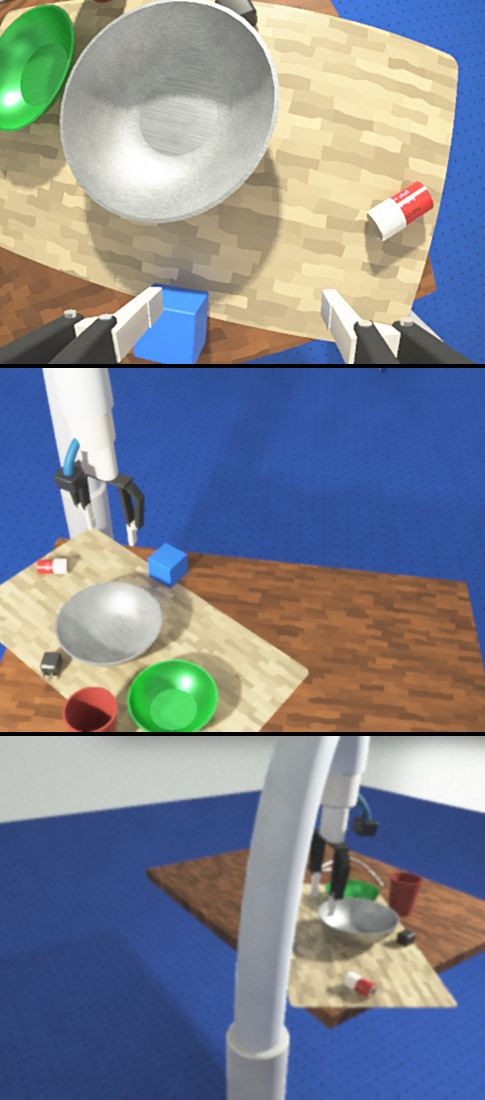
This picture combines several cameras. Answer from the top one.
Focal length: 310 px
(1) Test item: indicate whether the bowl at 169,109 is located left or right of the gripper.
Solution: left
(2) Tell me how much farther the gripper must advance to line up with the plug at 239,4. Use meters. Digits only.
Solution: 0.084
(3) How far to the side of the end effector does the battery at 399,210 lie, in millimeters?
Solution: right: 112
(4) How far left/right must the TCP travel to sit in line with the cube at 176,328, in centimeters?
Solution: left: 5.2
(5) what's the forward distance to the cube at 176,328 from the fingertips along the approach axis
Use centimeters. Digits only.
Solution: 6.7
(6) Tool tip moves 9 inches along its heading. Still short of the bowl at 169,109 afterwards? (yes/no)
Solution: no
